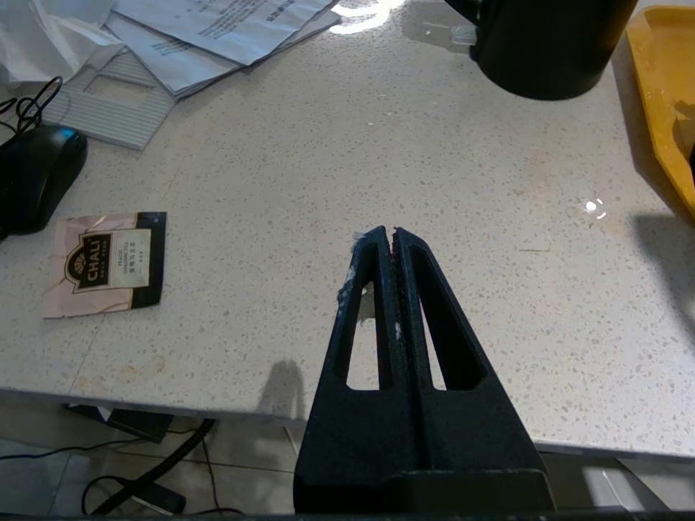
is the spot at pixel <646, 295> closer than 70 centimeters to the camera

Yep.

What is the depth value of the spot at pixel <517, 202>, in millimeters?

It's roughly 414 millimeters from the lens.

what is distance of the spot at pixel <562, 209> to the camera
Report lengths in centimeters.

It's 41.0 centimeters away.

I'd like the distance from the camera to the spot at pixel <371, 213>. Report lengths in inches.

Depth: 16.1 inches.

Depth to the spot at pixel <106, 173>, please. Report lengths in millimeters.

Roughly 428 millimeters.

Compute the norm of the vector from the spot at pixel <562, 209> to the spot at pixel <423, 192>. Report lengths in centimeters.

Close to 12.2 centimeters.

